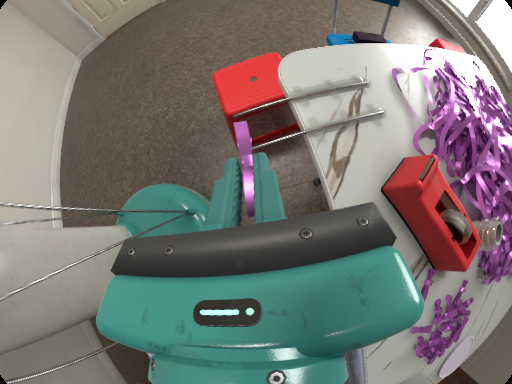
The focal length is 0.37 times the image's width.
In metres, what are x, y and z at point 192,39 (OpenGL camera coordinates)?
(-0.433, 1.040, -0.948)

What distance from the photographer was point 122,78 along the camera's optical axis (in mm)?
1003

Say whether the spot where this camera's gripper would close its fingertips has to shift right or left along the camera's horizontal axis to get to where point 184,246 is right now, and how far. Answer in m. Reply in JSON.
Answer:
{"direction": "left", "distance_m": 0.020}

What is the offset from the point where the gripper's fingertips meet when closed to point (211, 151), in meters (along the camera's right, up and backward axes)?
(-0.195, 0.163, -0.678)

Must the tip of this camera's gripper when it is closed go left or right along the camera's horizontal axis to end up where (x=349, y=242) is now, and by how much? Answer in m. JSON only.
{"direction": "right", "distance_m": 0.036}

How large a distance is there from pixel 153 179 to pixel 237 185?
893 mm

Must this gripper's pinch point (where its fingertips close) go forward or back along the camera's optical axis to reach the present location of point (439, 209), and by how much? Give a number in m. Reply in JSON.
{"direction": "forward", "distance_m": 0.021}

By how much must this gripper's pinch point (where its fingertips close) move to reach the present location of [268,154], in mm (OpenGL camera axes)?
(60, 139, -643)

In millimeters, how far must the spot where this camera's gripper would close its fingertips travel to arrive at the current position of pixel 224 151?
701

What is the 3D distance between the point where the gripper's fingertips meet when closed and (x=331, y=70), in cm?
21.9

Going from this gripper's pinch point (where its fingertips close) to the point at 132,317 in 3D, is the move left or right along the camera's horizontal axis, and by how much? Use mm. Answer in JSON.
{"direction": "left", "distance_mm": 33}

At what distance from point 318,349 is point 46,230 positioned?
1.988 feet

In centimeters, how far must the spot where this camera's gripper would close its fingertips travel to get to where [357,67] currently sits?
25.7

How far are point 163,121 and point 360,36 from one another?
1037 mm

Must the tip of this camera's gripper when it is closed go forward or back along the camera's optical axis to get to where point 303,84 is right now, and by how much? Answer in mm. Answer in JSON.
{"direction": "forward", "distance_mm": 83}

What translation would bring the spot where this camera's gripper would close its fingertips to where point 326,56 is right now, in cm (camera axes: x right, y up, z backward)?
(12.0, 19.7, -8.4)

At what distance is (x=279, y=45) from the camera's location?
2.803 feet

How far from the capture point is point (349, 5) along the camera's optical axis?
2.768 feet

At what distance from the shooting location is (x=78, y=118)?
1.050 m

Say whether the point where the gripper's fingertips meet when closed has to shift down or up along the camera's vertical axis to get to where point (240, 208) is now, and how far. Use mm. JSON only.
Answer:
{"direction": "down", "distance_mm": 31}
